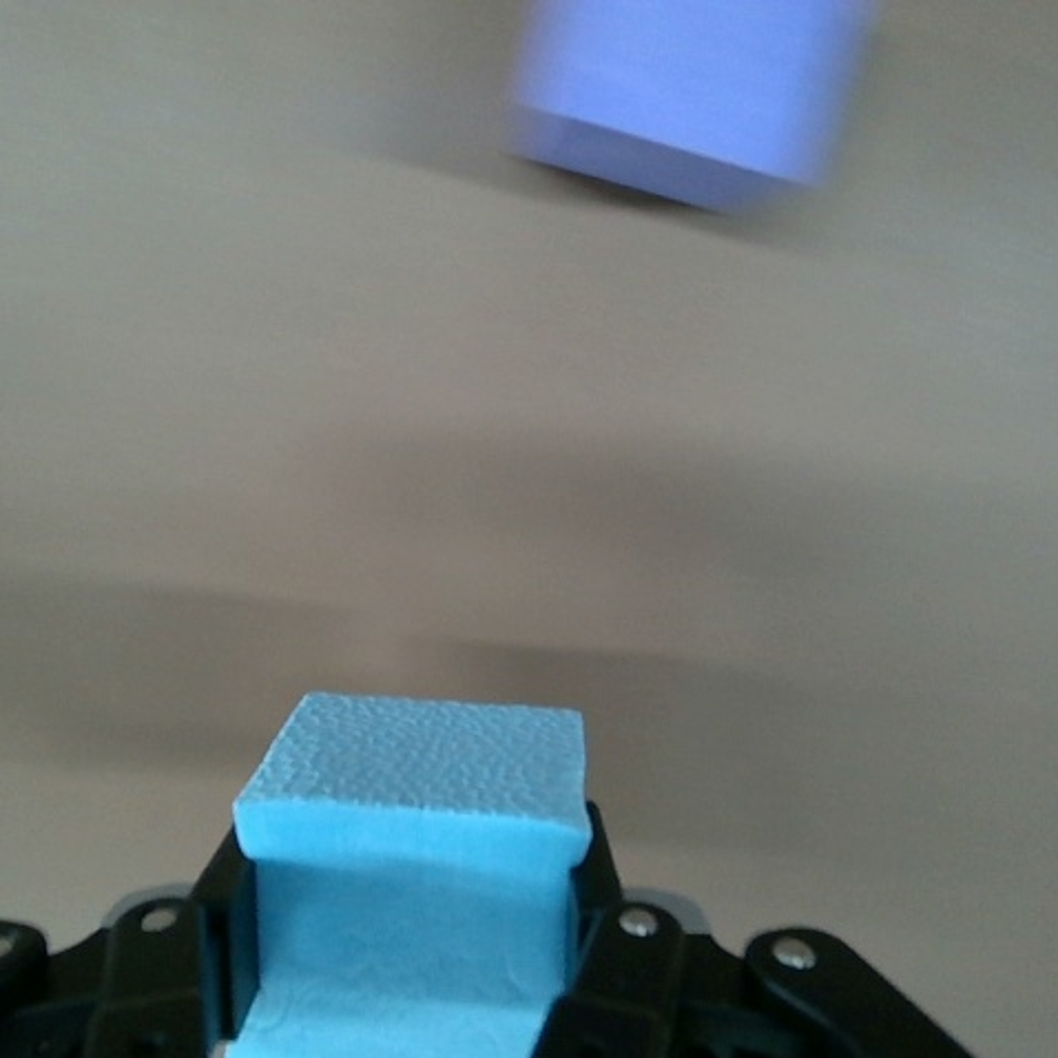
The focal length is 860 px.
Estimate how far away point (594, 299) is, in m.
0.256
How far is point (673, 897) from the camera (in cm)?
31.0
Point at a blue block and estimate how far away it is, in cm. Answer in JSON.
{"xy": [417, 831], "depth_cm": 14.0}
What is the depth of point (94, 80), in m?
0.233
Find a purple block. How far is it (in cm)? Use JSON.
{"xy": [691, 100], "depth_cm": 19.0}
